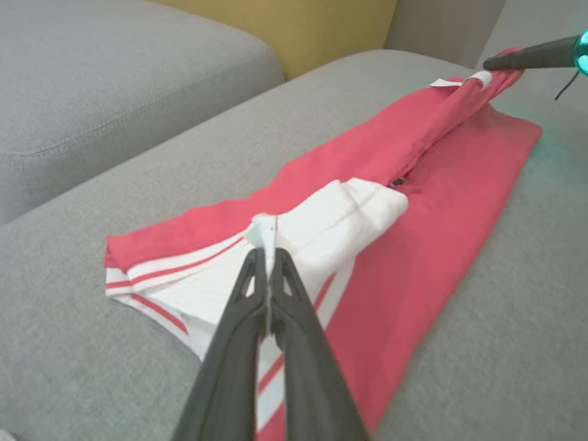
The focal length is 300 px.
Find the real distance, not the image one, between the spot at pixel 18,76 and the spot at pixel 460,281. Reply in plain English.
As the crow flies, the spot at pixel 18,76 to the spot at pixel 460,281 is 61.1 cm.
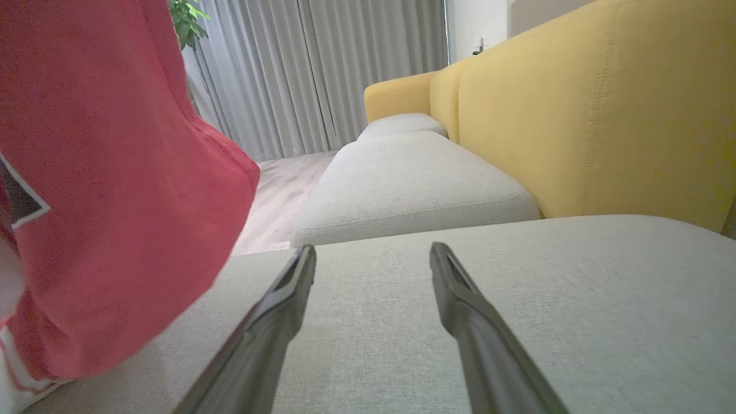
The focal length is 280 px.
Find the real distance, not the image one, between the spot at pixel 558,176 and the spot at pixel 284,151. Reply in plain English.
As the crow flies, the spot at pixel 558,176 to the spot at pixel 284,151 is 360.4 cm.
